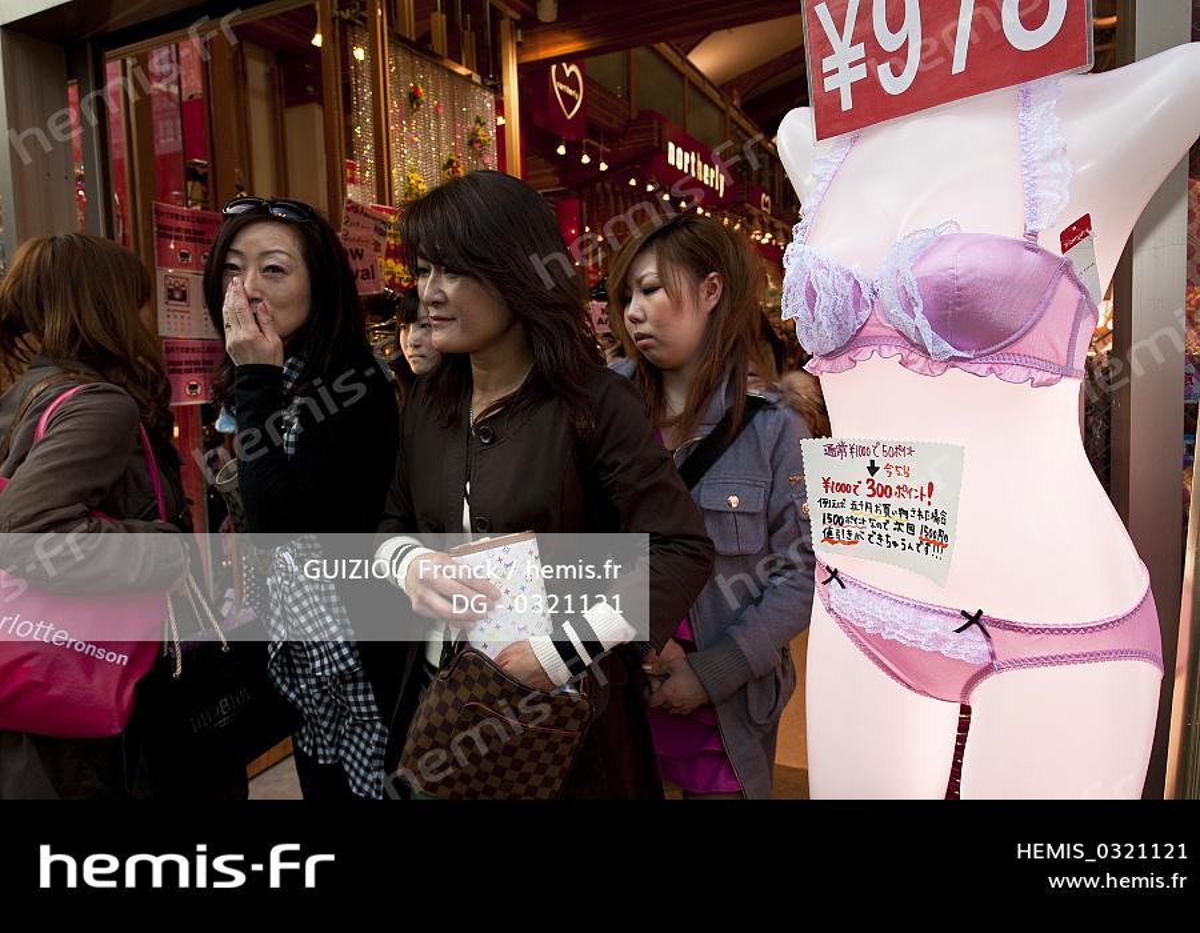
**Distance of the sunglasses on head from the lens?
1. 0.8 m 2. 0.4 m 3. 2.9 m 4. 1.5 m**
4

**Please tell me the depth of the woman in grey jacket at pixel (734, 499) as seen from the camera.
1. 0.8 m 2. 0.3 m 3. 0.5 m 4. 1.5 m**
4

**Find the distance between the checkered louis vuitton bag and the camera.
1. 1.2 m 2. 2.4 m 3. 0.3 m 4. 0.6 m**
1

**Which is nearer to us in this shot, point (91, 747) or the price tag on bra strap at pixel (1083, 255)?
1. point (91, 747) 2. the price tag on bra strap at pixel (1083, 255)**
2

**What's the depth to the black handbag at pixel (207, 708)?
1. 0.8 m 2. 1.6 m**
2

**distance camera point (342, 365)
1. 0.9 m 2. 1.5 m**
2

